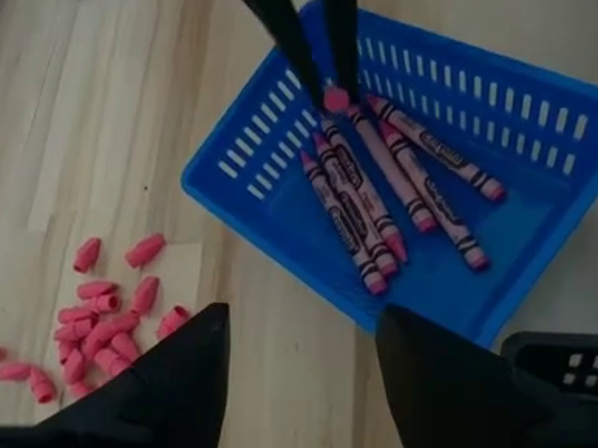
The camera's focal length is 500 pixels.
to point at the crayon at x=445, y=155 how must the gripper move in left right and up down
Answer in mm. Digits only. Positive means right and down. [73, -14]
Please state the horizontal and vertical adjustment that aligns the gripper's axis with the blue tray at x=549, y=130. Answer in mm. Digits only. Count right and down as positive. [101, -30]
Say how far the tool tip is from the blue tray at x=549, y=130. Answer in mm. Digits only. 147
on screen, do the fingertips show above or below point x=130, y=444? above
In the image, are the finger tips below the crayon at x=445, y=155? yes
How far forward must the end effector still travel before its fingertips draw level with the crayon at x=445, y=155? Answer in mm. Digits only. 137
